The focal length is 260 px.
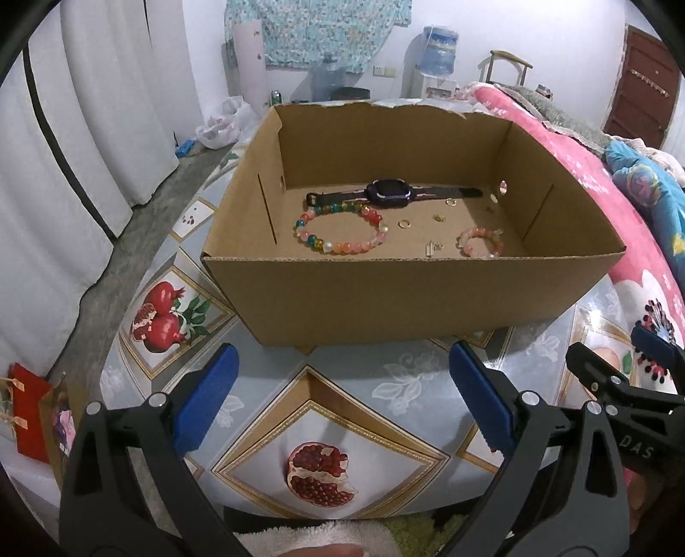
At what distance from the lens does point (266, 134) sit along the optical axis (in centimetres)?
21.2

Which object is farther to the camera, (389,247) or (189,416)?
(389,247)

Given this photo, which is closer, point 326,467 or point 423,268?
point 423,268

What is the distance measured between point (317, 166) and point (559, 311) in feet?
1.029

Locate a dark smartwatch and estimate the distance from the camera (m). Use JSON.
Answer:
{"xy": [392, 193], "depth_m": 0.292}

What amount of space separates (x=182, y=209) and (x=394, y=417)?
1.241m

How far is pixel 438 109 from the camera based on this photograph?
245 mm

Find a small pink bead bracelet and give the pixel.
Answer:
(480, 242)

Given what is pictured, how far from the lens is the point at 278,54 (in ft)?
4.634

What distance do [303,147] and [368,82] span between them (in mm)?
1922

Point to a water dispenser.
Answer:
(437, 56)

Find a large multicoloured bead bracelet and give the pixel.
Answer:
(341, 232)

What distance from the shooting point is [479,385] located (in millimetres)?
78

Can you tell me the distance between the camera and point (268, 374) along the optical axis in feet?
0.623

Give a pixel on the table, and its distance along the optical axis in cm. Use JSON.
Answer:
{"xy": [411, 399], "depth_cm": 17.8}

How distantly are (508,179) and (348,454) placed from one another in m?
0.354

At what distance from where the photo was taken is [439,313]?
16.1 cm

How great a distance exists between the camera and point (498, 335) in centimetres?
20.5

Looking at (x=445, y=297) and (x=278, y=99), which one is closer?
(x=445, y=297)

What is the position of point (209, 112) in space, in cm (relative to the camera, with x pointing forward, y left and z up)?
(135.4, 91.5, 108.7)

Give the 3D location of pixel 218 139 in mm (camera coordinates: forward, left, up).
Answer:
(1297, 760, 803)

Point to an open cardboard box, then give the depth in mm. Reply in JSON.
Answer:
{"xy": [385, 296], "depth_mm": 138}

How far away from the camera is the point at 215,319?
217 millimetres
